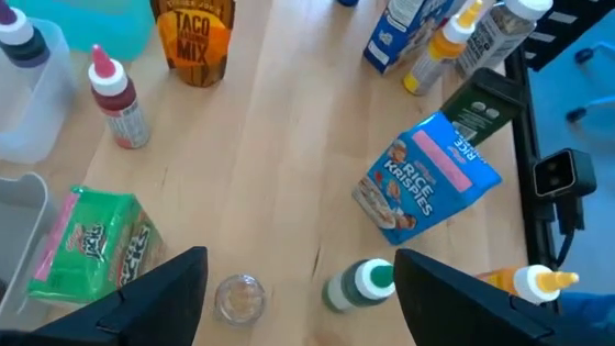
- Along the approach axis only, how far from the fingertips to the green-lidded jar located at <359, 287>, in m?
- The green-lidded jar located at <359, 287>: 0.123 metres.
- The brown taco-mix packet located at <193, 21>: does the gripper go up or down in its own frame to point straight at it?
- In gripper coordinates, pointing straight at the brown taco-mix packet located at <193, 21> requires the gripper to move up.
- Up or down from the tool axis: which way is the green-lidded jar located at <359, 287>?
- To aim directly at the green-lidded jar located at <359, 287>, the end effector must shift, in its own frame, down.
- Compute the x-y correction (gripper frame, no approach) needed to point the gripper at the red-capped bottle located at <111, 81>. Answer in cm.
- The alignment correction needed for the red-capped bottle located at <111, 81> in the tool frame is 13.5 centimetres left and 4.9 centimetres up.
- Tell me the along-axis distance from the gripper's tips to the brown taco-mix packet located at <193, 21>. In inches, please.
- 10.9 inches from the fingertips.
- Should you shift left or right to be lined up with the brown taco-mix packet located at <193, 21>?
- Left, judging by the image.
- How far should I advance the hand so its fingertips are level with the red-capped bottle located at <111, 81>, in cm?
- Approx. 20.1 centimetres.
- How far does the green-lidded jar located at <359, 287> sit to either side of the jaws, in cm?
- Roughly 5.6 centimetres right.
